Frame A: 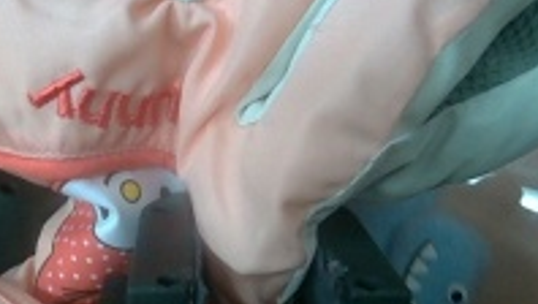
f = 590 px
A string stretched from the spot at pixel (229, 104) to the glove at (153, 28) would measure 1.5 cm.
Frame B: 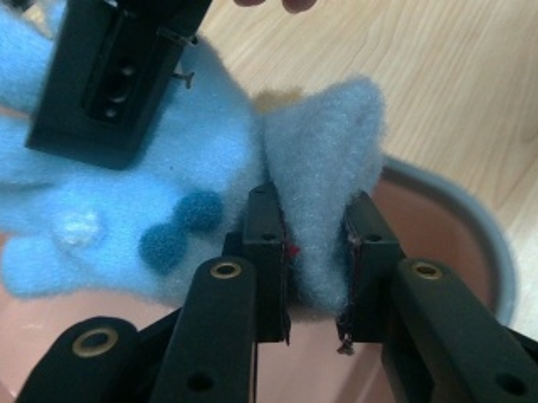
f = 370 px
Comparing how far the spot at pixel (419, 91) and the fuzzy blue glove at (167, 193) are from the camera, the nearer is the fuzzy blue glove at (167, 193).
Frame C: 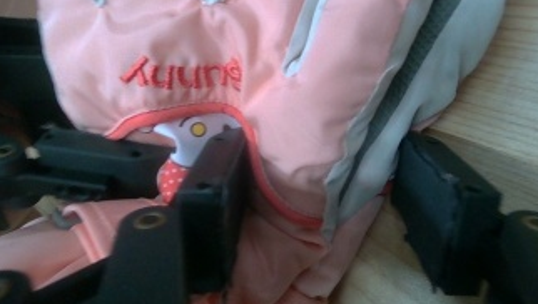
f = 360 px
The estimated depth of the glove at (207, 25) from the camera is 9.3 cm.
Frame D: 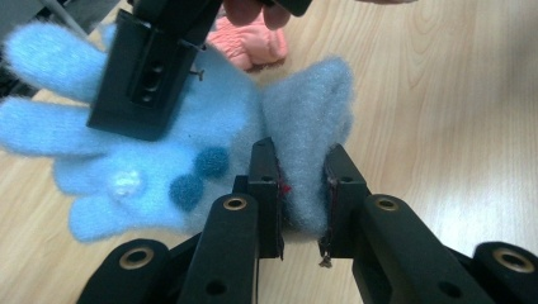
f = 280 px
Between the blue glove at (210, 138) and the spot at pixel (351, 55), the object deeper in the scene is the spot at pixel (351, 55).
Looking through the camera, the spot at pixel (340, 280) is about 19.4 cm away.
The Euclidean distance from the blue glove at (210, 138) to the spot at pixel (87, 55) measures 5.1 cm.
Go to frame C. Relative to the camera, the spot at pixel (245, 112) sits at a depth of 9.2 cm.
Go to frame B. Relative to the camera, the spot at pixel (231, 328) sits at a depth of 5.7 cm.
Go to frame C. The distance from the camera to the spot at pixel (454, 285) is 7.0 cm.
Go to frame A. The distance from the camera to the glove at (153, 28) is 8.4 cm.
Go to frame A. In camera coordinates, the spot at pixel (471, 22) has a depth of 8.0 cm.
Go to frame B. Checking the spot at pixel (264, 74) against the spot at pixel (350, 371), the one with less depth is the spot at pixel (350, 371).
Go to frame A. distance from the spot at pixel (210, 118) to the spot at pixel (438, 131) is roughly 3.2 cm
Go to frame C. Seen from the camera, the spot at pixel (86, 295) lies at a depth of 6.2 cm.
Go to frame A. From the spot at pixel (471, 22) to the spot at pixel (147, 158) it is 5.0 cm.
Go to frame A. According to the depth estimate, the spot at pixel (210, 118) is 8.6 cm from the camera.
